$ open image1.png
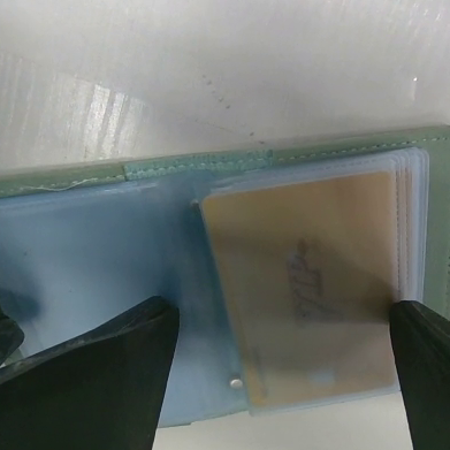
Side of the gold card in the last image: right.
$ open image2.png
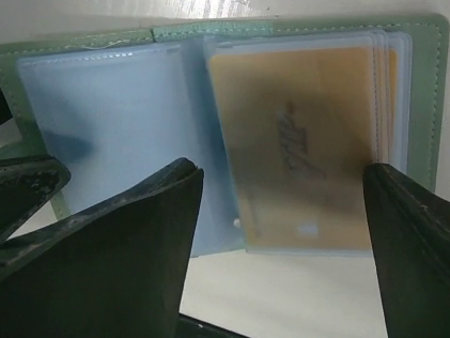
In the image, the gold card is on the right.
